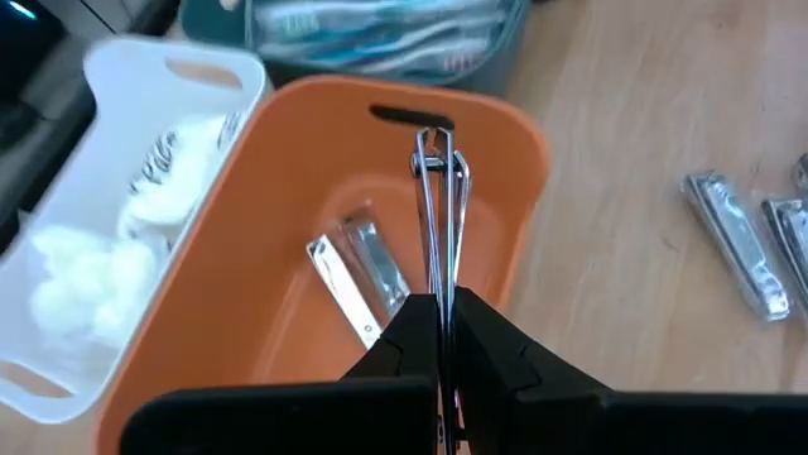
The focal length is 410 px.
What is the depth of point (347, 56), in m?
0.28
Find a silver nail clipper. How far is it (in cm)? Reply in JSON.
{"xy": [708, 190], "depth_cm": 21.9}
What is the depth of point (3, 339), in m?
0.21
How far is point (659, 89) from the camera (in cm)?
25.7
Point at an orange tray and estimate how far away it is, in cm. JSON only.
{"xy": [245, 324], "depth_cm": 23.4}
